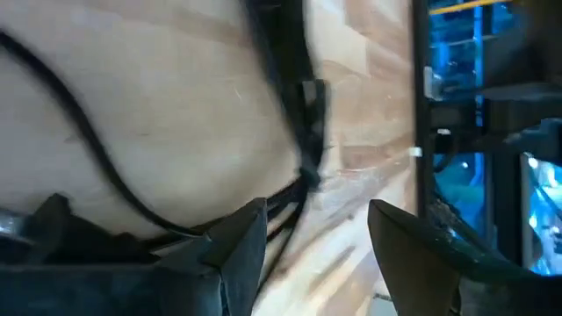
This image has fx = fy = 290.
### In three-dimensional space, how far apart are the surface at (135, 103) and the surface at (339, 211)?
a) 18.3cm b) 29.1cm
a) 18.3cm

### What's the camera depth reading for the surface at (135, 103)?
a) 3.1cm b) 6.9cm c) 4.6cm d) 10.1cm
d) 10.1cm

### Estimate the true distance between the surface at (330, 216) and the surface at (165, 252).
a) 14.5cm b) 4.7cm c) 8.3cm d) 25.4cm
a) 14.5cm

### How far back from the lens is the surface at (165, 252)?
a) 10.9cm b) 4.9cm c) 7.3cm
a) 10.9cm

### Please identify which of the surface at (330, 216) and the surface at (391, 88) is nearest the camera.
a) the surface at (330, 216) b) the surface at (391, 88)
a) the surface at (330, 216)

